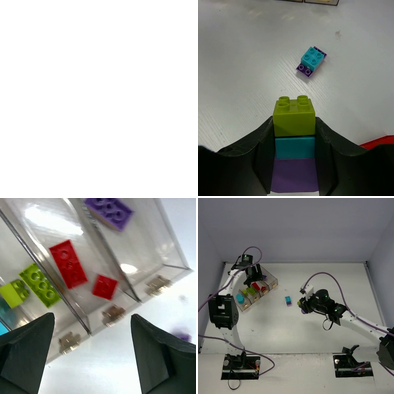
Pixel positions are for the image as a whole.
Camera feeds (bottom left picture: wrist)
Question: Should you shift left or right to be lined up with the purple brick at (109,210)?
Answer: right

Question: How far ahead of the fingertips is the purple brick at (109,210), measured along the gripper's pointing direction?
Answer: approx. 133 mm

